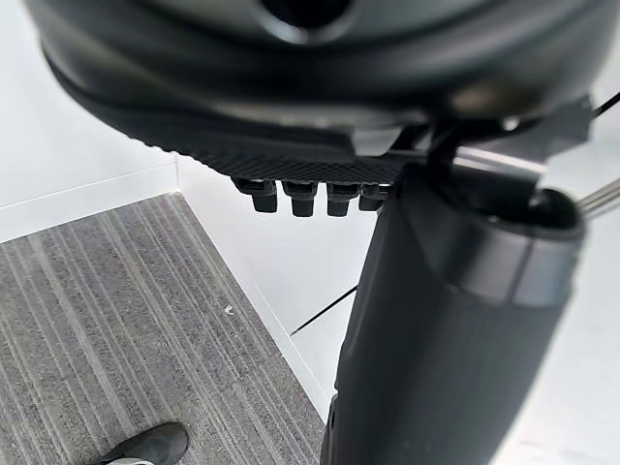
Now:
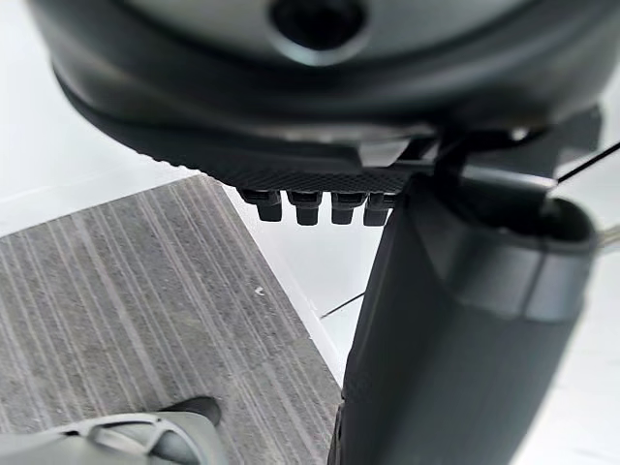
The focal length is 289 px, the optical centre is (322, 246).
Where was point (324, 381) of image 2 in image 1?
[296, 399]
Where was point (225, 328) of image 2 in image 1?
[193, 350]
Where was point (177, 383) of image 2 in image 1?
[142, 410]
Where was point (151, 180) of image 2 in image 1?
[115, 198]
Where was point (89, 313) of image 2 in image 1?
[46, 340]
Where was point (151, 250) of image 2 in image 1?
[114, 271]
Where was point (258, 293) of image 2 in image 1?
[227, 312]
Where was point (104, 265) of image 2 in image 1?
[62, 289]
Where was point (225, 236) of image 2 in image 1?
[193, 256]
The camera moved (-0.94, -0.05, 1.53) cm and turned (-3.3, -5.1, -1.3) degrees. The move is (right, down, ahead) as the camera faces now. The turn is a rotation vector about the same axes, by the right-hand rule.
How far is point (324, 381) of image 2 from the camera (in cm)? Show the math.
Match in image 1: (296, 399)
Lens distortion: small
Without the rotation = (296, 399) rotated by (3.3, 5.1, 1.3) degrees = (319, 377)
Disparity in x = 319 - 324 = -5 px, too small to triangulate
Depth ~ 59.0 cm
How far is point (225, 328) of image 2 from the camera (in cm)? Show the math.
Match in image 1: (193, 350)
Lens distortion: small
Without the rotation = (193, 350) rotated by (3.3, 5.1, 1.3) degrees = (223, 326)
Disparity in x = 223 - 225 = -2 px, too small to triangulate
Depth ~ 56.8 cm
